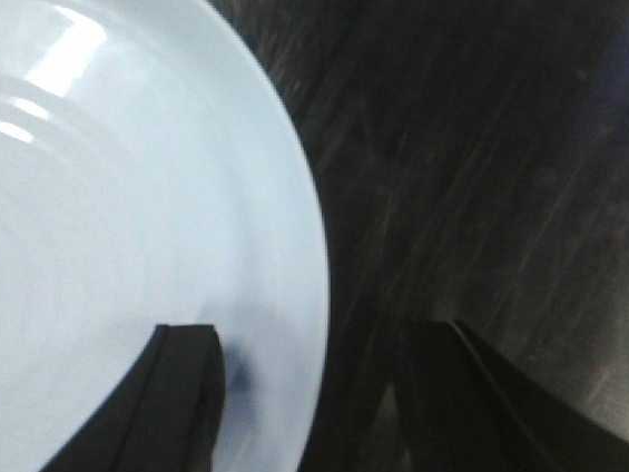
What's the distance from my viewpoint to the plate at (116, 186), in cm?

14.2

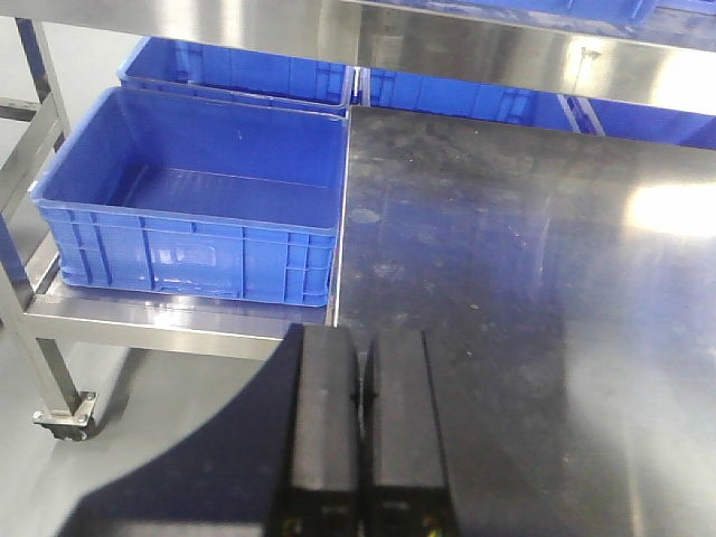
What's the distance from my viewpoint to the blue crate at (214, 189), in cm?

105.7

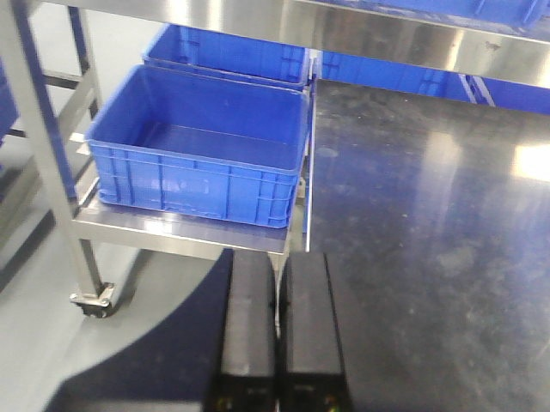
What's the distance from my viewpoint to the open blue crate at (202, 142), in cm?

111.1

